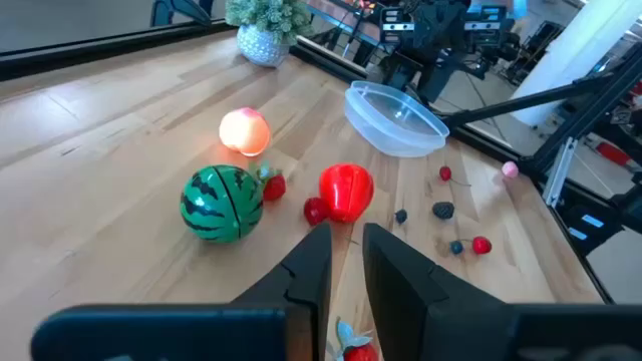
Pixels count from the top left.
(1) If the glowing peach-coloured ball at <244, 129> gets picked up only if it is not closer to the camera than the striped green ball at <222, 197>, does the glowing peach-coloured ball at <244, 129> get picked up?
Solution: yes
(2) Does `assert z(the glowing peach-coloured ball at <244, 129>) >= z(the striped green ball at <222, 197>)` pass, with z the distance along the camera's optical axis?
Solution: yes
